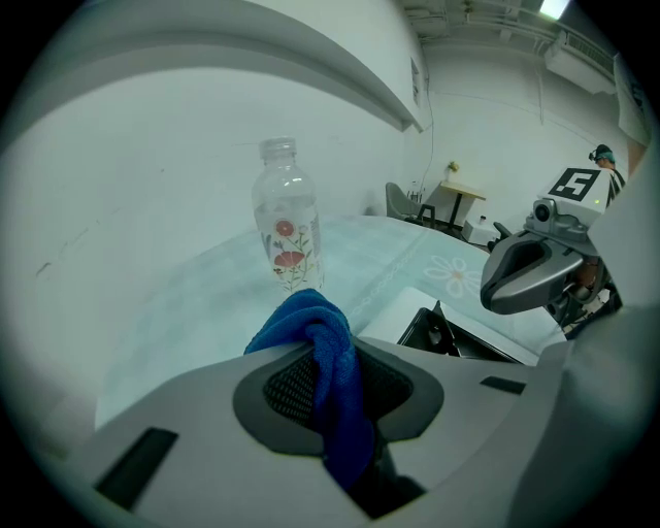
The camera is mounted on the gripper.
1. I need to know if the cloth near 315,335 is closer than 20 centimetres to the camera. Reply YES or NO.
YES
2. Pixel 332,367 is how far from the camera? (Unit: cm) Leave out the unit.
9
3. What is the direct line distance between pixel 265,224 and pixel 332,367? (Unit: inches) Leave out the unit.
6
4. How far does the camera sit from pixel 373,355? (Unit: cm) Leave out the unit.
8
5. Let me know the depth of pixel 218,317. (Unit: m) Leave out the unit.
0.23
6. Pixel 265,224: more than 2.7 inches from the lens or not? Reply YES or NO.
YES
